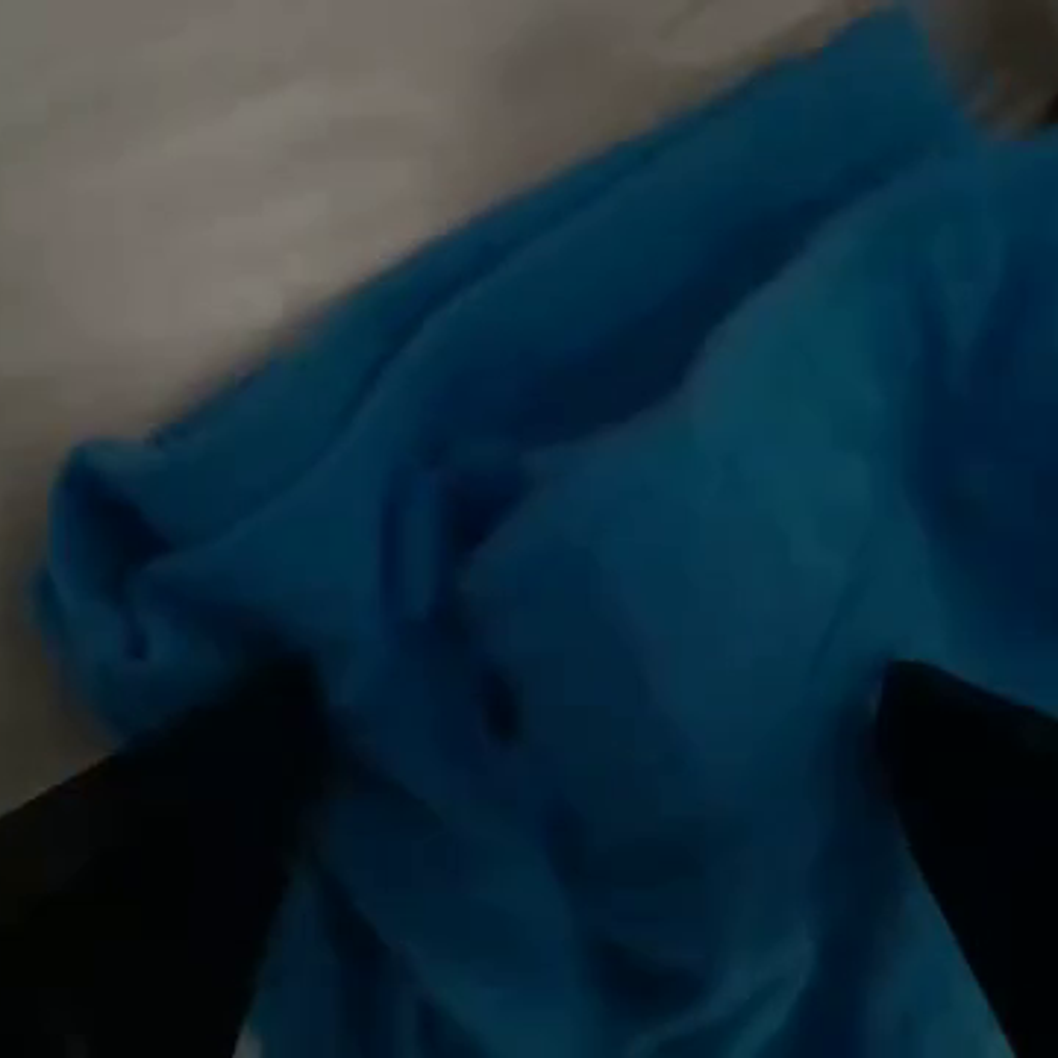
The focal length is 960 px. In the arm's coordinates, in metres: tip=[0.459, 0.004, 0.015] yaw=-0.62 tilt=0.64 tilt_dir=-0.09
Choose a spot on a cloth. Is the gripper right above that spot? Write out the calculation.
Cloth: at (703, 451)
Where the gripper would land: (613, 704)
Offset right in the image ≈ 0.001 m
Offset up in the image ≈ 0.028 m
Image right, in the arm's axes = (cos(yaw), sin(yaw)) = (cos(-0.62), sin(-0.62)) = (0.814, -0.581)
Image up, in the arm's axes = (-sin(yaw), cos(yaw)) = (0.581, 0.814)
Move = offset right × image right + offset up × image up = 0.001 × (0.814, -0.581) + 0.028 × (0.581, 0.814) = (0.017, 0.022) m
Target = tip + move = (0.459, 0.004) + (0.017, 0.022) = (0.476, 0.026) m
Distance to move = √(0.017² + 0.022²) = 0.028 m
Lined up (within 0.02 m)? 0.028 ≥ 0.02, so no
